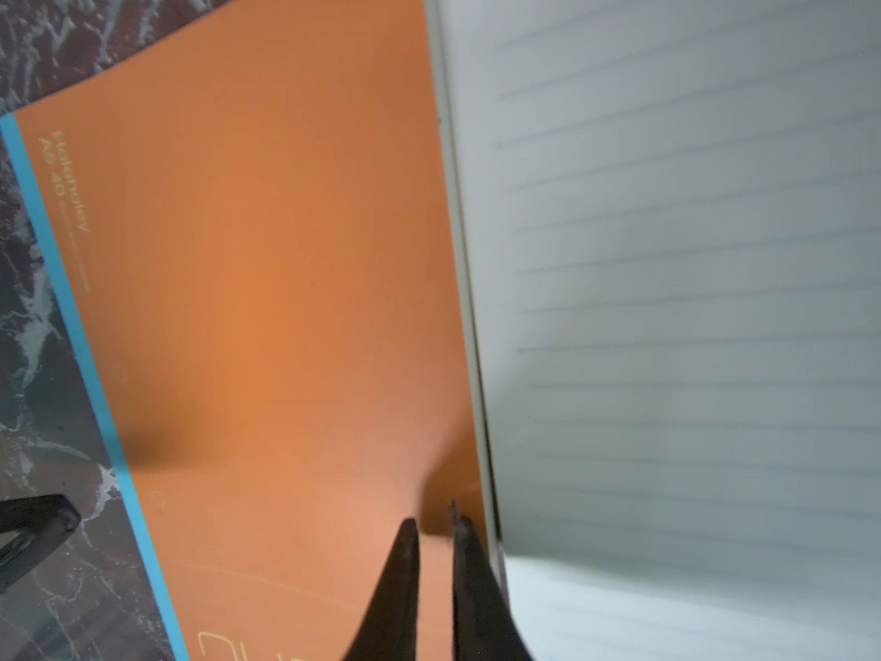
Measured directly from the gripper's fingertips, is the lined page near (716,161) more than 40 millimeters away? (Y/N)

Y

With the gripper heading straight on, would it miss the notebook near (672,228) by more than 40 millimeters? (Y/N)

Y

